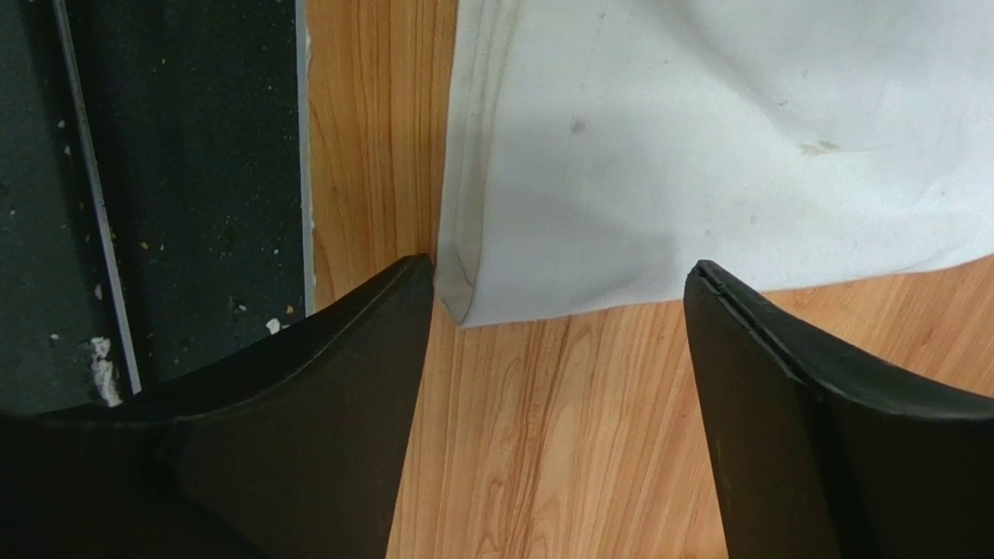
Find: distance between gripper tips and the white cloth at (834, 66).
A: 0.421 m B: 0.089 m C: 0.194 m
B
